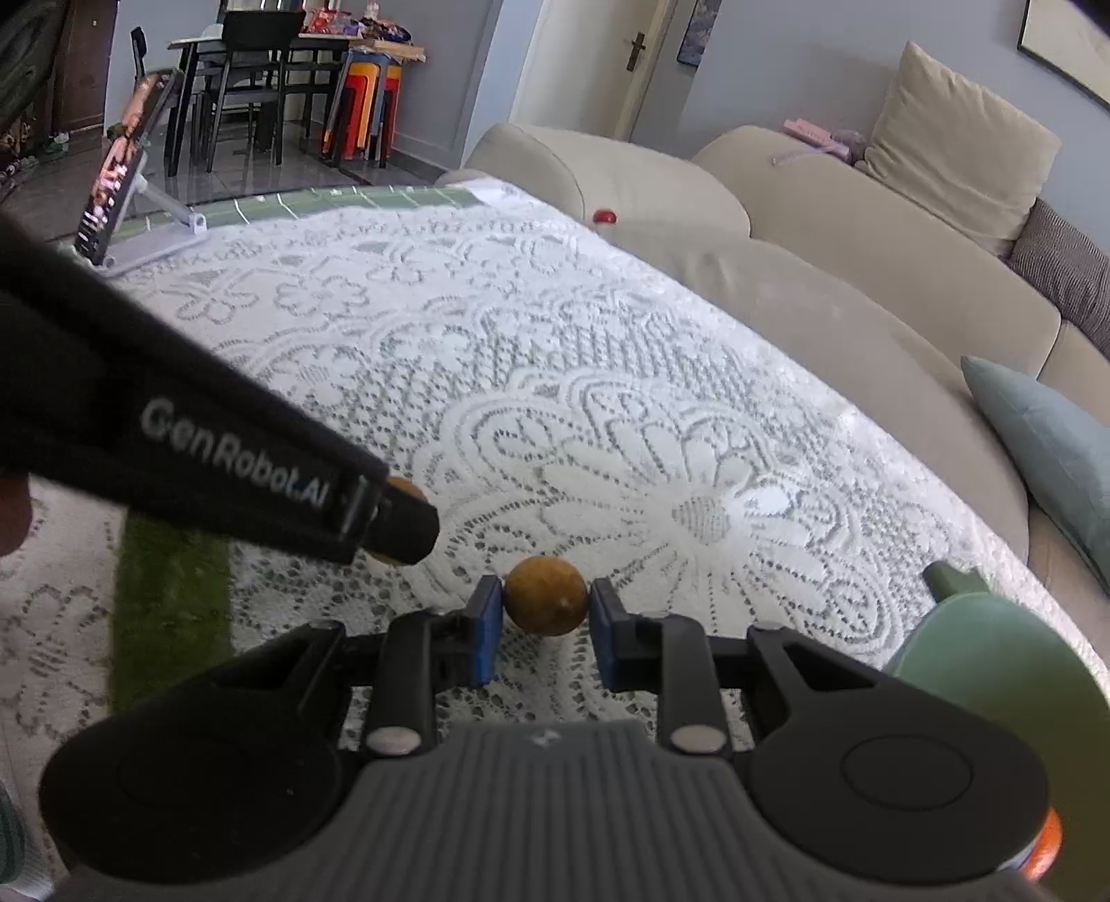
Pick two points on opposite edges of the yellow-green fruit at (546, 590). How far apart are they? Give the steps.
Real size ≈ 2.2 cm
Edge pixels: (542, 635), (549, 557)
Size in the image = √((549 − 542)² + (635 − 557)²) = 78 px
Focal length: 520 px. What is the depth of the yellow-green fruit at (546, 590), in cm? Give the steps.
Distance = focal length × real size / size in the image = 520 × 2.2 / 78 = 14.7 cm
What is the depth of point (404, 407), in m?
0.247
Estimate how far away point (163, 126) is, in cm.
216.8
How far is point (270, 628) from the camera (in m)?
0.146
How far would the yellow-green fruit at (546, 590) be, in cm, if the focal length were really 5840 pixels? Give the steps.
Distance = focal length × real size / size in the image = 5840 × 2.2 / 78 = 164.7 cm
